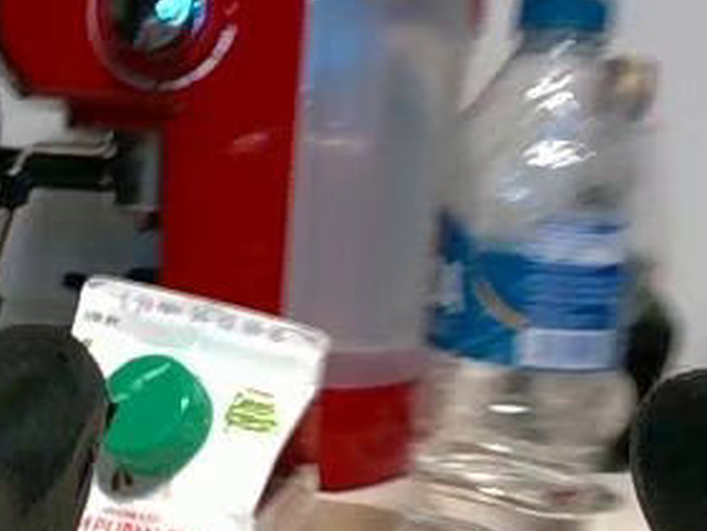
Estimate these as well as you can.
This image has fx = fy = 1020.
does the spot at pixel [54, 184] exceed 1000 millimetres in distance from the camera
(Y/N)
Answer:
N.
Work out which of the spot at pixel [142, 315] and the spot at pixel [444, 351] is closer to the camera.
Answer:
The closer one is the spot at pixel [142, 315].
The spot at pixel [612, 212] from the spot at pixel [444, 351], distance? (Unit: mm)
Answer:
Approximately 64 millimetres.
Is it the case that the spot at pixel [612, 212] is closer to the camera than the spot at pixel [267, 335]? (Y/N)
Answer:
N.
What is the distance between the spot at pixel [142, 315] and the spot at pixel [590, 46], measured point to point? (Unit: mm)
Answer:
Approximately 156 millimetres.
